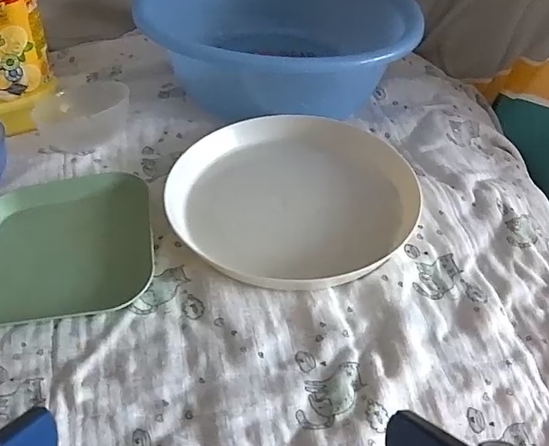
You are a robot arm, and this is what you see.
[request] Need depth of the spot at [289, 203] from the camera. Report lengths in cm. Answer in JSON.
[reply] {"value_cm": 38.7}
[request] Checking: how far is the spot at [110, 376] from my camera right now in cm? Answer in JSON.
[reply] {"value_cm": 27.4}
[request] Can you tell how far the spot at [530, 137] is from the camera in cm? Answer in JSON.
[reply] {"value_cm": 52.0}
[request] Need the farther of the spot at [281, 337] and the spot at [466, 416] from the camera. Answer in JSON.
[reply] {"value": "spot at [281, 337]"}
